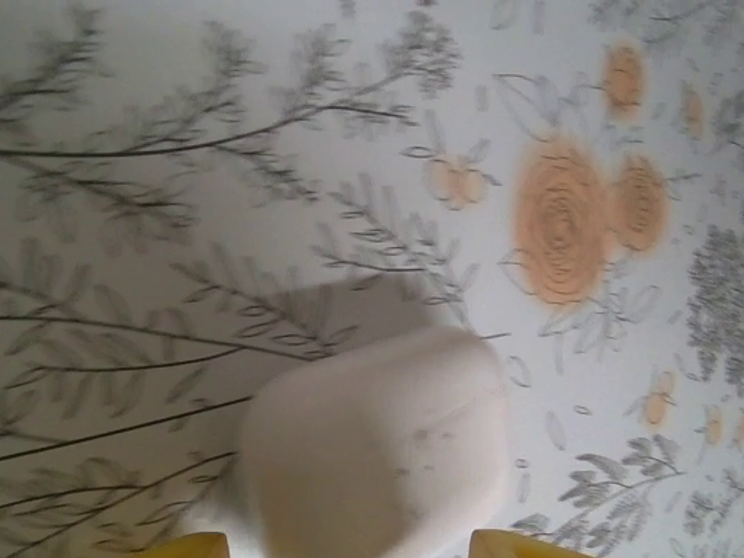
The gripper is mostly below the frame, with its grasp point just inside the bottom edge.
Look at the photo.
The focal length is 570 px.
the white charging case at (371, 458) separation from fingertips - 1.6 cm
